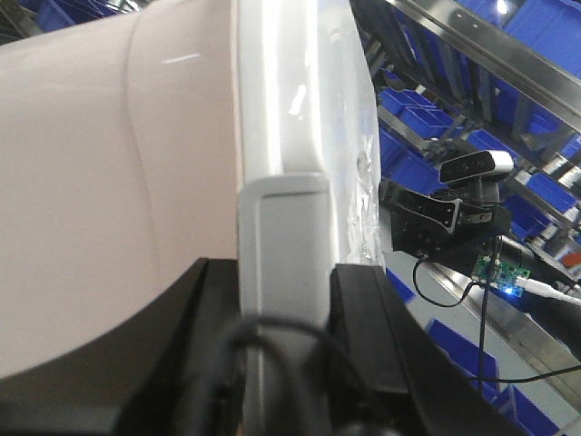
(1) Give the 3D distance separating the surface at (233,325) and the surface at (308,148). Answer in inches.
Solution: 1.8
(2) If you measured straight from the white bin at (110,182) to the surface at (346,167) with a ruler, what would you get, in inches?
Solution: 4.1
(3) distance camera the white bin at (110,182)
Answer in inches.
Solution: 7.0
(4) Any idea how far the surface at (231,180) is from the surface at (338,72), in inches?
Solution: 2.6
